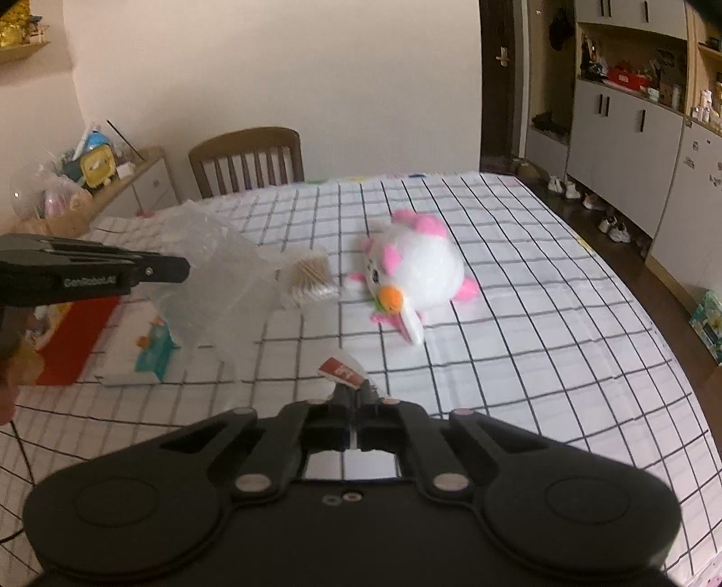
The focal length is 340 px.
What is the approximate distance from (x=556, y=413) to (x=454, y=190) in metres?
0.426

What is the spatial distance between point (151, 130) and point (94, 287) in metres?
1.317

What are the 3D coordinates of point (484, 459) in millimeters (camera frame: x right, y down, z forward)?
(29, 34, 66)

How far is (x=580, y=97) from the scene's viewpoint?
5.336 ft

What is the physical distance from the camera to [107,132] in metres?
0.958

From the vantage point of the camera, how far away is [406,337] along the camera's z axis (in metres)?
0.308

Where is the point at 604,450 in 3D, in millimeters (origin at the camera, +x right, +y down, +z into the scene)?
(199, 113, 194)

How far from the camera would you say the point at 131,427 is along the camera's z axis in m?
0.251

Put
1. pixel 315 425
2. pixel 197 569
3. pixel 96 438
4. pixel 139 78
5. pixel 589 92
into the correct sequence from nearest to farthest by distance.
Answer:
1. pixel 197 569
2. pixel 315 425
3. pixel 96 438
4. pixel 139 78
5. pixel 589 92

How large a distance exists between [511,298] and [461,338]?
3.33 inches

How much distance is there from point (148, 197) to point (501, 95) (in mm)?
2903

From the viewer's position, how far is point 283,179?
113.9 cm

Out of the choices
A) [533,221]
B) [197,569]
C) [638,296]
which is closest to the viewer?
[197,569]

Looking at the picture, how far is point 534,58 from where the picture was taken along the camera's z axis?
78.10 inches

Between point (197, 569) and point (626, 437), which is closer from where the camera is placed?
point (197, 569)

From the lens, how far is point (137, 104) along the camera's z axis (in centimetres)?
93.2

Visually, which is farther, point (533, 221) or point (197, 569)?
point (533, 221)

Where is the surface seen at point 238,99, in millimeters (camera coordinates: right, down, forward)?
(-430, -775, 1019)

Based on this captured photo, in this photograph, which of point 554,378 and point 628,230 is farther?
point 628,230

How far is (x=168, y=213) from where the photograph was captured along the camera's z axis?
61.0 centimetres

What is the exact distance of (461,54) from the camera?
96.5 centimetres

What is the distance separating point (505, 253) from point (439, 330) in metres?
0.167

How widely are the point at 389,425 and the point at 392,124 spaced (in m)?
1.303
